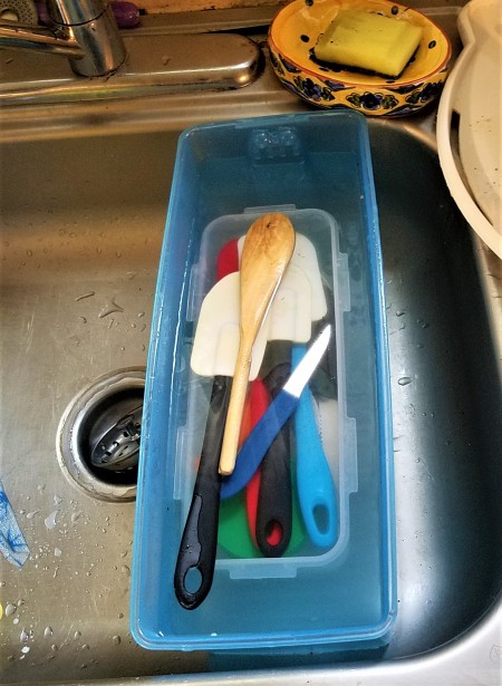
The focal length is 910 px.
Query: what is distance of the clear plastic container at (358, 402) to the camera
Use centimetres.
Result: Depth: 72.7 centimetres.
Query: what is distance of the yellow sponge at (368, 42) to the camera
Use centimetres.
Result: Depth: 75.6 centimetres.
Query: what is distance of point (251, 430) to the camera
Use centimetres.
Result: Depth: 72.2 centimetres.
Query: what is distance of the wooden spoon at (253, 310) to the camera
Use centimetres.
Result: Depth: 75.0 centimetres.
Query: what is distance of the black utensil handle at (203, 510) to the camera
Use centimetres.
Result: Depth: 68.0 centimetres.
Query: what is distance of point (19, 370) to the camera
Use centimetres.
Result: Depth: 87.1 centimetres.
